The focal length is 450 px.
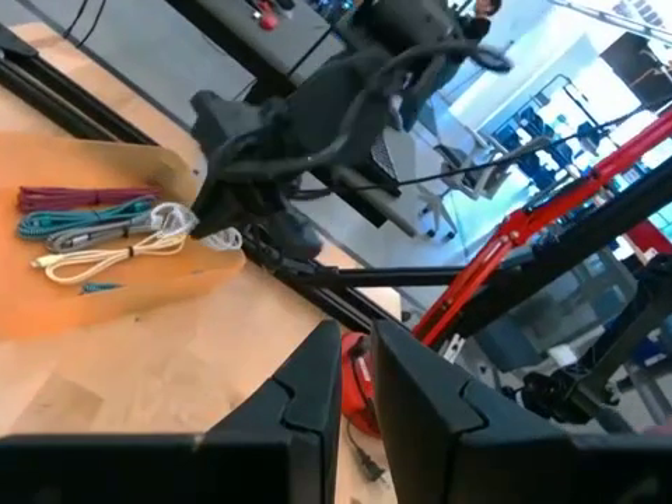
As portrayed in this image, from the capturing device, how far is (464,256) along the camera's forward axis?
12.956ft

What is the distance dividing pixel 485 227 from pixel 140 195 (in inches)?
148.95

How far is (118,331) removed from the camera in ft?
1.407

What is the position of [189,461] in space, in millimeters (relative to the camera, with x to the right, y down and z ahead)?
(-12, 17, 35)

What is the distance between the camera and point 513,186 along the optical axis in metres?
3.851

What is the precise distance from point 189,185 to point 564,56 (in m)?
4.662

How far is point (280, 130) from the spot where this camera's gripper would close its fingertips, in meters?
0.254

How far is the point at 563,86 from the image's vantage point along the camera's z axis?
14.120 feet

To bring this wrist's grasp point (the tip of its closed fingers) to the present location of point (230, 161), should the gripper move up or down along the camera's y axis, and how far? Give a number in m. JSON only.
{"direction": "up", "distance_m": 0.088}

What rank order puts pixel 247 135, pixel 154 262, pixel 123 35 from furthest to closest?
pixel 123 35 > pixel 154 262 > pixel 247 135

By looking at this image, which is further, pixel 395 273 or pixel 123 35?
pixel 123 35

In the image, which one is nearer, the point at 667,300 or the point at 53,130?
the point at 53,130

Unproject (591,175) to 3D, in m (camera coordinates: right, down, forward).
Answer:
(0.286, -0.086, 0.524)

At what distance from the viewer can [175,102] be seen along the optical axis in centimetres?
248.5

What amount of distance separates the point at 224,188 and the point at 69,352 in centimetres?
20.0

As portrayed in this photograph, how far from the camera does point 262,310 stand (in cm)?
58.9

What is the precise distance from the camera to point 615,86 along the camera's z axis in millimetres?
4117

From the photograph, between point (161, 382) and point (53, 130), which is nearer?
point (161, 382)

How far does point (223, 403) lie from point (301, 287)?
0.235 meters

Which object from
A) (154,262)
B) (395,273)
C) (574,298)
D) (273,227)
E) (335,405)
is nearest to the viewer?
(335,405)

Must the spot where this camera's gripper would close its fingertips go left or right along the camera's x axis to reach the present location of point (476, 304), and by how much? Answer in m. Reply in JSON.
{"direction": "right", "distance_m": 0.197}

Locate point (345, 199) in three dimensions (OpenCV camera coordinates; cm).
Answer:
(1.7, -10.8, 94.2)

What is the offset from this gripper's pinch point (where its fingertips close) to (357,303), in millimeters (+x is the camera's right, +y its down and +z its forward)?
(29, 61, 611)

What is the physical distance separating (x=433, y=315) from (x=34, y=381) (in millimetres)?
443

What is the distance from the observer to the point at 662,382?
3.613 m

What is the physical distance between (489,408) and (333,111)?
261 mm

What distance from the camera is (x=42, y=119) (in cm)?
53.3
